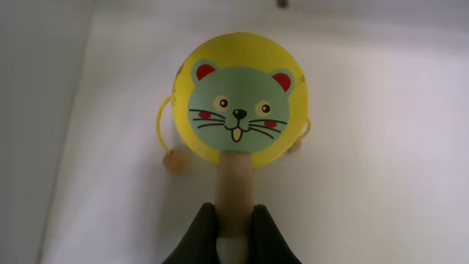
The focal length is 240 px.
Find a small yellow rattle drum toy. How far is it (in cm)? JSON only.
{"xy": [238, 98], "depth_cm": 9.5}
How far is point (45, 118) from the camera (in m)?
0.106
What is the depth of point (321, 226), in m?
0.127
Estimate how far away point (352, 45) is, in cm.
15.4
